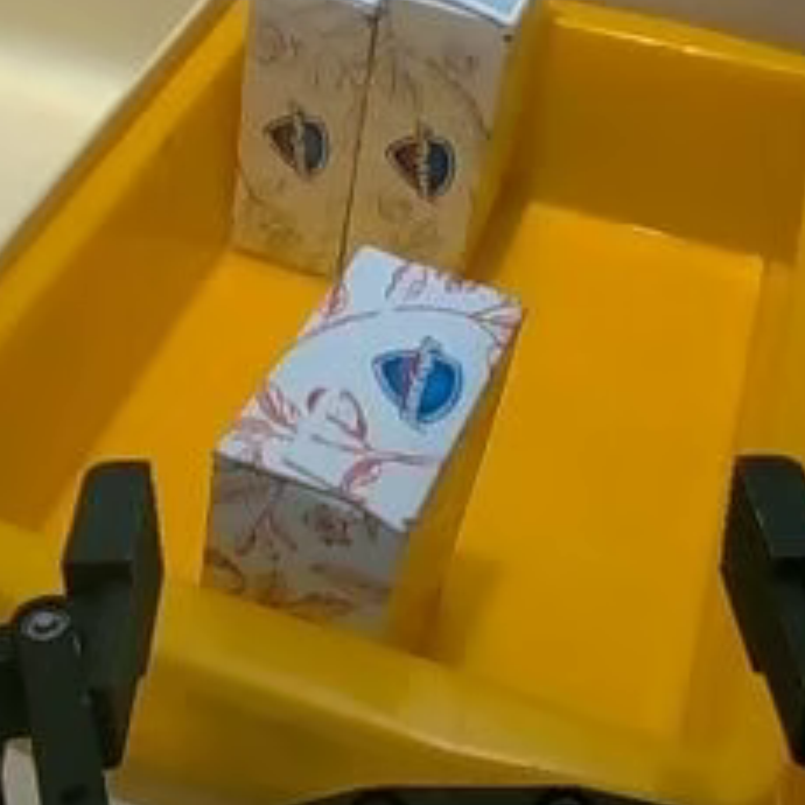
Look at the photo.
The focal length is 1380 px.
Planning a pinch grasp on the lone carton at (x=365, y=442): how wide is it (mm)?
36
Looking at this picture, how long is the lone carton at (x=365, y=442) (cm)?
6.9
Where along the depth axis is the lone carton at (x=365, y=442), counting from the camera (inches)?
9.0
